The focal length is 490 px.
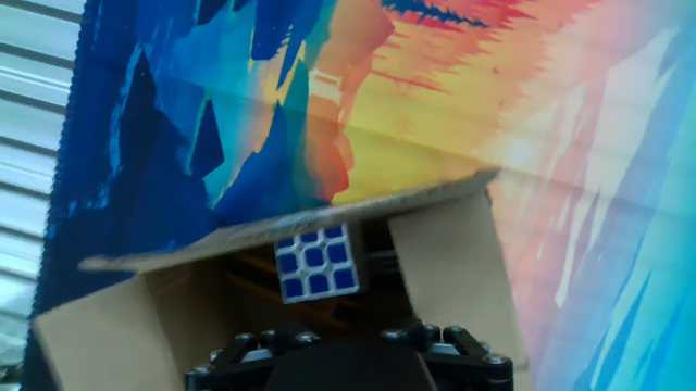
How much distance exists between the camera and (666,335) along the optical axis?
41.9 centimetres

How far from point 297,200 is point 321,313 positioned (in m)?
0.098

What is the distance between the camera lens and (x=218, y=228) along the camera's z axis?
429 millimetres

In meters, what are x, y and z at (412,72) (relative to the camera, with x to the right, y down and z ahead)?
(0.050, -0.108, 0.407)

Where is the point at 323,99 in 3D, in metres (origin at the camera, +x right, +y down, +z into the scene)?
(-0.024, -0.087, 0.413)

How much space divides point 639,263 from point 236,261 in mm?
338

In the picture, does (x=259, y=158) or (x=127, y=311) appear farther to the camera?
(x=259, y=158)

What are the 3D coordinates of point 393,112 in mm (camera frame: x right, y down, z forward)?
(34, -76, 412)

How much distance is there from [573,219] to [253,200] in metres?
0.272

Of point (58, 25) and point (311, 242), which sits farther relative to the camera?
point (58, 25)

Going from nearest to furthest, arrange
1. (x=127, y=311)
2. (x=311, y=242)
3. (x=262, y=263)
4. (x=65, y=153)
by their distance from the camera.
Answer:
1. (x=127, y=311)
2. (x=311, y=242)
3. (x=262, y=263)
4. (x=65, y=153)

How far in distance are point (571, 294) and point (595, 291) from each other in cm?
2.0

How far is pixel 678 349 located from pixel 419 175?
0.878 ft

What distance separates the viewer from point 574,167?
1.341 feet

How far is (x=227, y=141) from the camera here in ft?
1.383

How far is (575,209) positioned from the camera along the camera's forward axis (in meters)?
0.412

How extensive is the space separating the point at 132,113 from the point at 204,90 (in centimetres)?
6.7

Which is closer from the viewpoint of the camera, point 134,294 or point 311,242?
point 134,294

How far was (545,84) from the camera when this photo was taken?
0.403 metres

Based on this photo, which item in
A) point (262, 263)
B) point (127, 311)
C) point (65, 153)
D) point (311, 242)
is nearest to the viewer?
point (127, 311)

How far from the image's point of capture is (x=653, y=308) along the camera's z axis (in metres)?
0.418

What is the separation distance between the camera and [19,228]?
43.9cm

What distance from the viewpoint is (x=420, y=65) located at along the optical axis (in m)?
0.406
